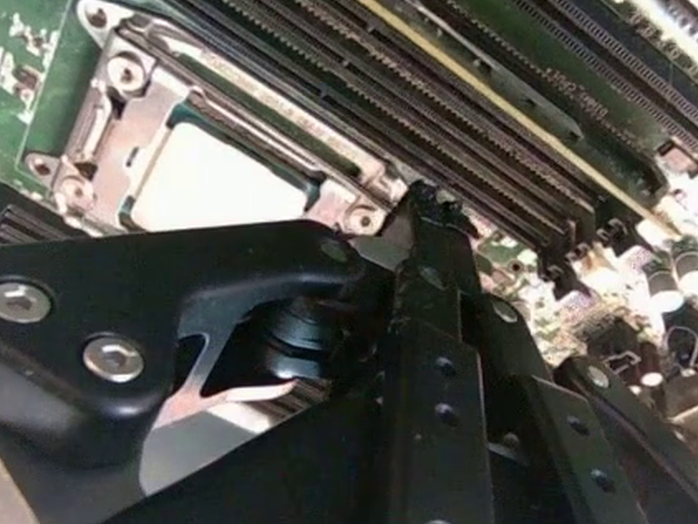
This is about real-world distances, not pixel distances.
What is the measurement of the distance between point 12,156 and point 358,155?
10.3 cm

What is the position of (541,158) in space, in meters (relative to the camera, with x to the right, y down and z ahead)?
(0.046, -0.025, 0.155)

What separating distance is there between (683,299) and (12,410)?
0.17m

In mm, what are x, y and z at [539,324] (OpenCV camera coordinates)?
(58, 19, 198)

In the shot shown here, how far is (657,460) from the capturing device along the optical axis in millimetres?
97

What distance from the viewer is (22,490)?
0.07 m

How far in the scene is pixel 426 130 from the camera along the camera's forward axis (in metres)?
0.16

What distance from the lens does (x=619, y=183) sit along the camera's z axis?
12.8 cm

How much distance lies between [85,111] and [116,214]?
33 mm

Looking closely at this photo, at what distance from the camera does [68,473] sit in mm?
69

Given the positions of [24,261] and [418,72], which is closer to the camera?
[24,261]

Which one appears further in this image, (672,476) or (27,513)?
(672,476)

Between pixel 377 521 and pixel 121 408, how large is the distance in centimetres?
2.8

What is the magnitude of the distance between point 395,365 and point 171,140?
0.10m

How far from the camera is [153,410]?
7.0 centimetres

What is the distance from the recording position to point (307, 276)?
0.335 feet

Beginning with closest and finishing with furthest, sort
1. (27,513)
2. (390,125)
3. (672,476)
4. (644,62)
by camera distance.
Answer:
1. (27,513)
2. (672,476)
3. (644,62)
4. (390,125)

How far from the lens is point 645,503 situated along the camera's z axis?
0.09 metres

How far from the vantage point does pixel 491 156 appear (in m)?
0.16

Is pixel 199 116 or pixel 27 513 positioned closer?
pixel 27 513

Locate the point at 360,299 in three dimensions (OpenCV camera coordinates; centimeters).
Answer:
(0.2, 0.6, 11.4)

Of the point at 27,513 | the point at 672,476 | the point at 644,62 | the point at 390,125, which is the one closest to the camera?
the point at 27,513

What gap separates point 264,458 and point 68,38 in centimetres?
13.3
